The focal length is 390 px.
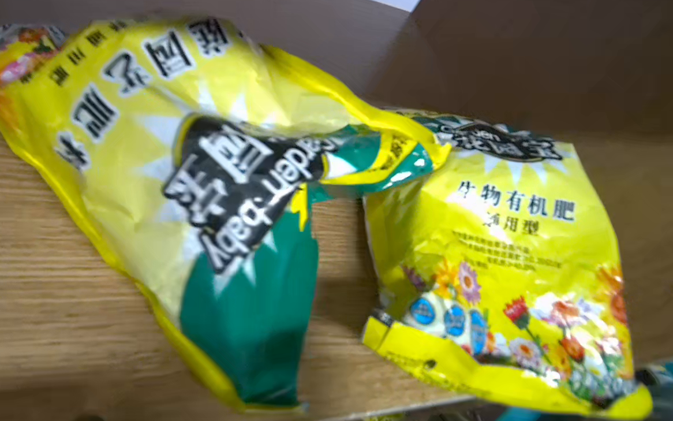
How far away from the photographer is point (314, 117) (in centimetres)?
11.9

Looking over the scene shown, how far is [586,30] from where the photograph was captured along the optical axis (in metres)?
0.221

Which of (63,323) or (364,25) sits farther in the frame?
(364,25)

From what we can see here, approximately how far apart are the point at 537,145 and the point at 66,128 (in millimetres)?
178

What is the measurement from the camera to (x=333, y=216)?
6.67 inches

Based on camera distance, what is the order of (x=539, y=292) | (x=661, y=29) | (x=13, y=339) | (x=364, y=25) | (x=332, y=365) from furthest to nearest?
(x=364, y=25)
(x=661, y=29)
(x=539, y=292)
(x=332, y=365)
(x=13, y=339)

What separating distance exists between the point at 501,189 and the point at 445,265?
0.037m

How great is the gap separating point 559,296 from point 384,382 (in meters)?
0.069

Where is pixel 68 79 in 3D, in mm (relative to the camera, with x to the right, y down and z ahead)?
(-74, -34, 95)

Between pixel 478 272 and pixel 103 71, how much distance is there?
13.6 centimetres

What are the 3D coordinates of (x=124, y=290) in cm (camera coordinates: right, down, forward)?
(-6.6, 2.3, 11.0)

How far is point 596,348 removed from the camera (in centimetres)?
15.6

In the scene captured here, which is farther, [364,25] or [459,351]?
[364,25]

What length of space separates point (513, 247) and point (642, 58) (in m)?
0.114

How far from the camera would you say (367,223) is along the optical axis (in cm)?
16.8

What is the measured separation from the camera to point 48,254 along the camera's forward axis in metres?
0.103

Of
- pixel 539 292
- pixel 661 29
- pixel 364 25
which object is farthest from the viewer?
pixel 364 25

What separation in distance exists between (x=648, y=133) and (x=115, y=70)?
0.223 metres

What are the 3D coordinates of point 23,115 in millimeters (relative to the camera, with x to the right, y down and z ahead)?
(-90, -26, 96)

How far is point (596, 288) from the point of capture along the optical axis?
16.3 cm

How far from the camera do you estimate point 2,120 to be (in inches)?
3.93

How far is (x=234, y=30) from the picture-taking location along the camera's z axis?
0.359ft
